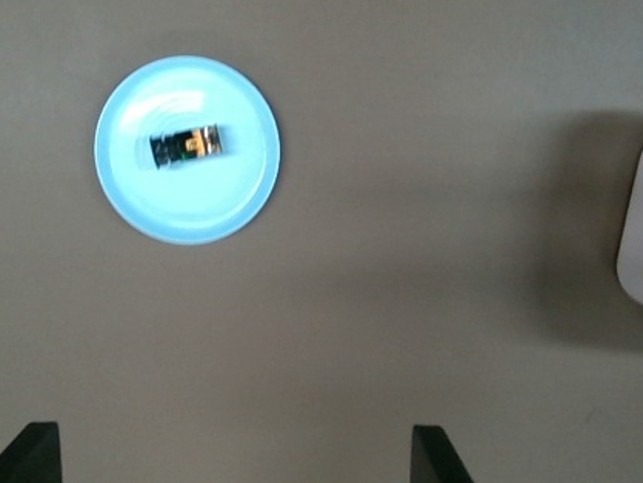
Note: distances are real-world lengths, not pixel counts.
Distance between point x=514, y=199 and point x=53, y=268 please approx 49.4 centimetres
the depth at point x=160, y=183? Roughly 59.8 centimetres from the viewpoint.
Under 30 centimetres from the camera, point x=311, y=469? Write 1 for yes and 0 for no. 0
Work out how far point x=388, y=465 is from the camera's viewpoint. Its depth is about 68.7 centimetres.
Tell me how far into the scene point x=514, y=199 sits, measured from the camera. It's roughly 64.7 centimetres from the lens.
Work out how far point x=196, y=293 is from the camera's viewpoint. Roughly 63.0 centimetres from the viewpoint.
If I'm looking through this camera, how far away is point x=53, y=268? 61.0 centimetres from the camera.
